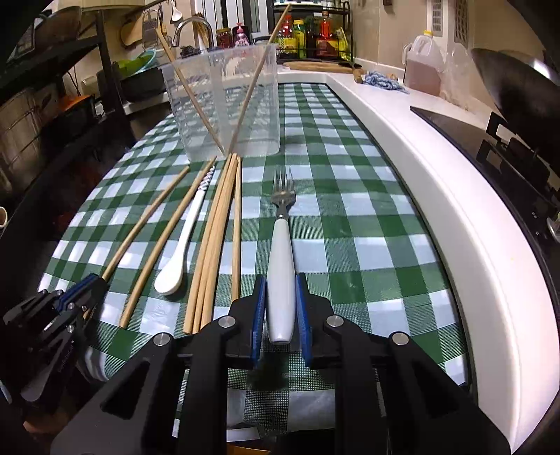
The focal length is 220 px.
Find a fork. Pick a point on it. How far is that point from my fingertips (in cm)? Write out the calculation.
Where the fingertips would meet: pixel (281, 288), depth ≈ 12.9 cm
Fork: pixel (280, 275), depth ≈ 12.9 cm
Forward = object depth - fingertip depth = 12.9 - 12.9 = 0.0 cm
Right of the fingertips ≈ 0.0 cm
Down from the fingertips ≈ -0.8 cm
Straight-line distance = √(forward² + right² + down²) = √(0.0² + 0.0² + (-0.8)²) = 0.8 cm
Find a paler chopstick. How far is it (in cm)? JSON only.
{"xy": [195, 283], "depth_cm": 15.7}
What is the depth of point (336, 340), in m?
0.072
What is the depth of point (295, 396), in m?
0.103
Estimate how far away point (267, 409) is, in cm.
9.8
